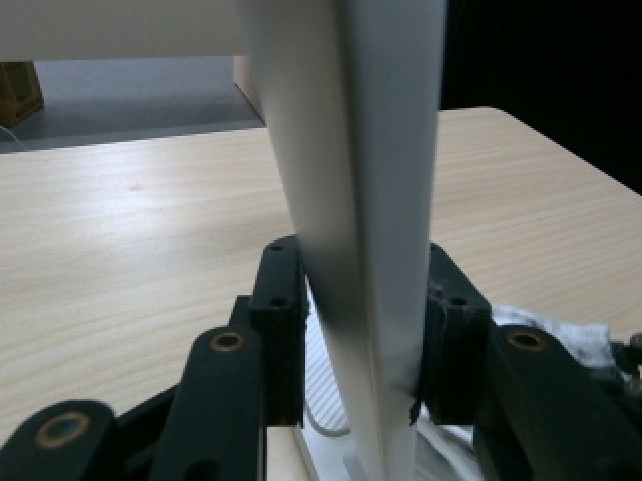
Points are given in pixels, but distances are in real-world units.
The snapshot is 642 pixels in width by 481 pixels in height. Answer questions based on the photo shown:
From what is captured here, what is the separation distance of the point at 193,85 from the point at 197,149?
183.8 centimetres

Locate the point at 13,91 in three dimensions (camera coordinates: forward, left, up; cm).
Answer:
(155.3, 112.7, 54.8)

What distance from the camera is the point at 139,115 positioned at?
1803 millimetres

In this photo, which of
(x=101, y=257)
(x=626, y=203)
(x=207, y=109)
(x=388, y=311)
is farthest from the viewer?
(x=207, y=109)

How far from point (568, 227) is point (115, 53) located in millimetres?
1438

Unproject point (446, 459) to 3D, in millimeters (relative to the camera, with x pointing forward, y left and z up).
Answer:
(213, -62, -108)

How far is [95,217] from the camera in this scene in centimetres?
34.3

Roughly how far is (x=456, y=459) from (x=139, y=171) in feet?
1.136

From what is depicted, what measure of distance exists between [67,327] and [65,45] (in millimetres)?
1382

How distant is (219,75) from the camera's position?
7.275 feet

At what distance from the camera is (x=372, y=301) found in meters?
0.065

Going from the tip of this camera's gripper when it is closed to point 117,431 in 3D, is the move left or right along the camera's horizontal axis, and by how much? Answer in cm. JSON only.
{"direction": "left", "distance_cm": 3.6}

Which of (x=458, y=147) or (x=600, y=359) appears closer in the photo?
(x=600, y=359)

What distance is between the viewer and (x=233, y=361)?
6.5 cm

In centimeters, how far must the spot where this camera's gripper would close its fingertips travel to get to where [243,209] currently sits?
27.6

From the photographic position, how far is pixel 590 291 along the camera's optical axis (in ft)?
1.155

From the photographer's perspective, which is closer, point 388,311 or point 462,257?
point 388,311

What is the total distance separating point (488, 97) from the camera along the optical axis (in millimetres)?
1407

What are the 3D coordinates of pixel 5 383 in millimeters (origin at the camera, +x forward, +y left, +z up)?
(231, 172, -78)

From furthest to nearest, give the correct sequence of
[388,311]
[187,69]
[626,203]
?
[187,69], [626,203], [388,311]

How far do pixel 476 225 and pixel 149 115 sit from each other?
1738mm

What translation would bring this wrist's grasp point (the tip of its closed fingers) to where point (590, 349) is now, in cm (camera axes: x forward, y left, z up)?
(9.3, -11.8, -4.5)

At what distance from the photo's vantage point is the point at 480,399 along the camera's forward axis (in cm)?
7.6

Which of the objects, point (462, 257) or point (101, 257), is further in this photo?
point (462, 257)

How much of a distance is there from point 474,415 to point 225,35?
1.619m

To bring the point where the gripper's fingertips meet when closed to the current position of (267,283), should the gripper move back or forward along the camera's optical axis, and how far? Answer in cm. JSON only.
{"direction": "back", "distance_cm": 2.9}

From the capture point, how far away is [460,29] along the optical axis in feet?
4.402
